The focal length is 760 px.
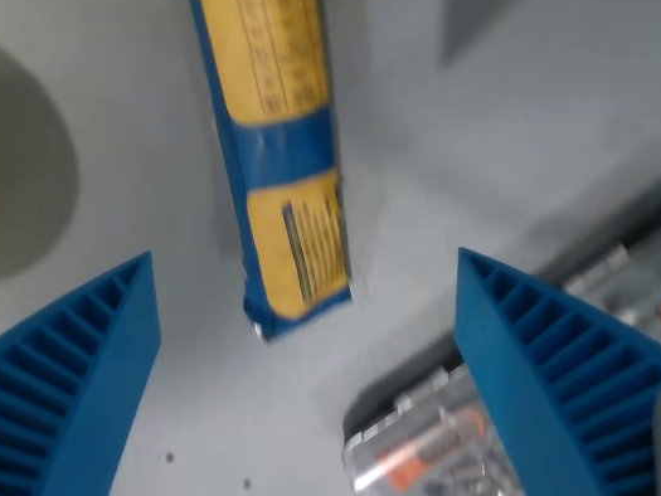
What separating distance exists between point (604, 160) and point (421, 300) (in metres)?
0.084

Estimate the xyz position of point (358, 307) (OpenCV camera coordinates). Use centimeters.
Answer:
(1.1, 2.4, 29.9)

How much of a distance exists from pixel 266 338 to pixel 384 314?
54mm

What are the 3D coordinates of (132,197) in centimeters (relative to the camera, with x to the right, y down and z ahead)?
(-7.2, -1.9, 27.5)

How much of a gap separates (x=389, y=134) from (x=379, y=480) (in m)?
0.141

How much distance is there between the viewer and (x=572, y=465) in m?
0.103

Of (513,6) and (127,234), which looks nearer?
(513,6)

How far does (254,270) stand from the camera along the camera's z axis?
0.263 meters

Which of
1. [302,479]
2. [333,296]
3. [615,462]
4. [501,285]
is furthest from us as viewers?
[302,479]

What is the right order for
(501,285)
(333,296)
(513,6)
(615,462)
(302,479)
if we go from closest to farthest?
(615,462) → (501,285) → (513,6) → (333,296) → (302,479)

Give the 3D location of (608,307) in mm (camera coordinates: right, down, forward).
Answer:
(103, 22, 286)

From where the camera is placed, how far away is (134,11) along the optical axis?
0.250 metres

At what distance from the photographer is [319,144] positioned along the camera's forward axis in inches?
9.62

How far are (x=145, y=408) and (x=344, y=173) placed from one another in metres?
0.130

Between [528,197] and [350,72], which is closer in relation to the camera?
[350,72]

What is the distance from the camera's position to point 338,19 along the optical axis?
0.834 ft

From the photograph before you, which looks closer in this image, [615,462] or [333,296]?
[615,462]

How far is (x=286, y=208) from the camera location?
0.250 m

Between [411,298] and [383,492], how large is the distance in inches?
3.25

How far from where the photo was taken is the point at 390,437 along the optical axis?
0.306 meters

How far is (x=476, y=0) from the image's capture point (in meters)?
0.254

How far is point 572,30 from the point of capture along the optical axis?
0.851 ft

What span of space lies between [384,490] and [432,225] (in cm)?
11.2
